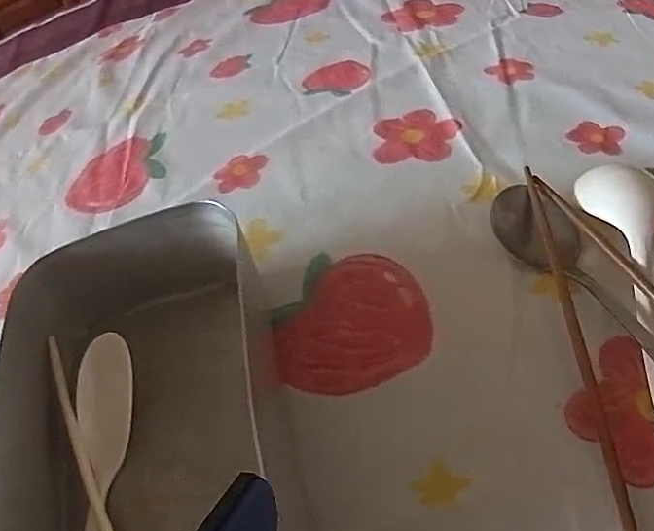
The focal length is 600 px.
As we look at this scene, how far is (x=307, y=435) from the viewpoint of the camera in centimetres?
23.9

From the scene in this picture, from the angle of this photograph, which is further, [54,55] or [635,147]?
[54,55]

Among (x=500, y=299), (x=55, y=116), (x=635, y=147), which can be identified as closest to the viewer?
(x=500, y=299)

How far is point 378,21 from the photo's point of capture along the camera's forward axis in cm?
47.7

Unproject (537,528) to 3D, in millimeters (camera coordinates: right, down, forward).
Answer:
(72, 95, 190)

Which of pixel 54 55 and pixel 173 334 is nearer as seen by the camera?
pixel 173 334

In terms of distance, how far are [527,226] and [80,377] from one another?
0.728 feet

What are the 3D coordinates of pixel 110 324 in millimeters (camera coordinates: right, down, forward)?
(-117, 28, 303)

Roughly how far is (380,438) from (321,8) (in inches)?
16.53

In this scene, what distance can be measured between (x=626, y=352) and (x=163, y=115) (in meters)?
0.366

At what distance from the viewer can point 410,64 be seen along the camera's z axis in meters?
0.416

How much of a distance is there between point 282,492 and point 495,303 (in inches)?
5.19

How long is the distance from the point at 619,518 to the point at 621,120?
25.1cm

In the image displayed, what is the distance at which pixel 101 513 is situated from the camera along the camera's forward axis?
8.81 inches

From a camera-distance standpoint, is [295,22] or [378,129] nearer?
[378,129]

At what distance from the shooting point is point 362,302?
0.278 metres

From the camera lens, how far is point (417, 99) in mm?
382

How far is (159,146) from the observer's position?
413 mm

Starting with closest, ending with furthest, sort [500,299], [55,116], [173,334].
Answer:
[500,299]
[173,334]
[55,116]

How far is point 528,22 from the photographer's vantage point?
0.436 metres

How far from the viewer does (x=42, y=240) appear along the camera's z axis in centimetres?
37.6

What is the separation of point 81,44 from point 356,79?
38.1 centimetres

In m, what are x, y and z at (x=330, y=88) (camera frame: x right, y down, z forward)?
(-0.002, -0.125, 0.414)
